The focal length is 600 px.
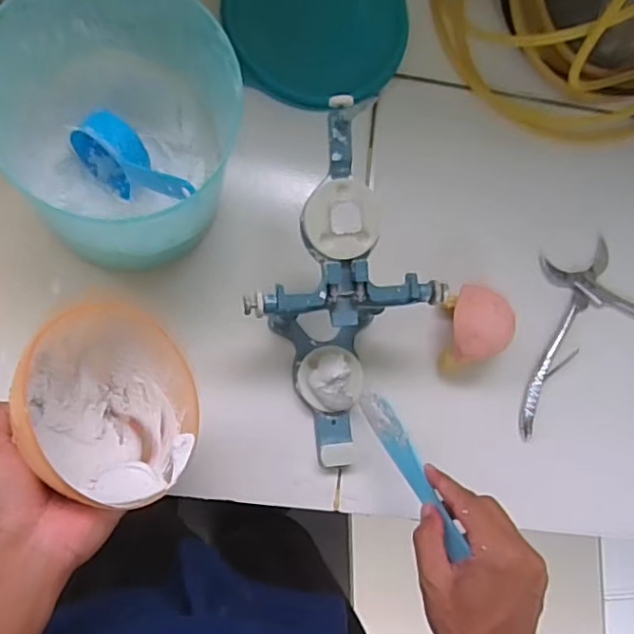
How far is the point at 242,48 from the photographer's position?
0.533 m

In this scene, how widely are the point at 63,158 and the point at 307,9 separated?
10.20 inches

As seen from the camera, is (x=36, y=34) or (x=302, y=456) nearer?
(x=36, y=34)

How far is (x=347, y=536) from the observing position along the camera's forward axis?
4.264 ft

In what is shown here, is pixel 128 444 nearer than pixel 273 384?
Yes

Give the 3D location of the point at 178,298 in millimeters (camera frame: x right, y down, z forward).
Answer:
(-118, -15, 501)

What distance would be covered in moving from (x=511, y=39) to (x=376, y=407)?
0.354 meters

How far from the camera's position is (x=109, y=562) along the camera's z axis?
0.504 metres

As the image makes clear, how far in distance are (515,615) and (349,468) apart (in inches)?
6.90

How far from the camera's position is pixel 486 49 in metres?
0.582

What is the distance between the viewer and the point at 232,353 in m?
0.501

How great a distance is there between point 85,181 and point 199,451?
231 millimetres

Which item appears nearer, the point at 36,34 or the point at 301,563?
the point at 36,34

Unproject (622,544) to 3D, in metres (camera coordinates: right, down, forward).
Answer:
(0.798, 0.605, 1.629)

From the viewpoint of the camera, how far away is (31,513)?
1.017ft

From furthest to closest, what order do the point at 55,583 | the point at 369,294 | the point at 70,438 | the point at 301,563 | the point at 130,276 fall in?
the point at 301,563
the point at 130,276
the point at 369,294
the point at 70,438
the point at 55,583

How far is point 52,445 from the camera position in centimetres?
37.4

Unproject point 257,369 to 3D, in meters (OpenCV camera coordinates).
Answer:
(-0.051, 0.046, 0.504)

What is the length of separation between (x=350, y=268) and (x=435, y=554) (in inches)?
8.14

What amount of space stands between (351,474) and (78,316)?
267 millimetres

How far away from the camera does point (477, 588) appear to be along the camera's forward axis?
381 mm

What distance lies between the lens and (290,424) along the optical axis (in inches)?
19.90

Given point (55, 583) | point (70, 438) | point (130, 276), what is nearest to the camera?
point (55, 583)
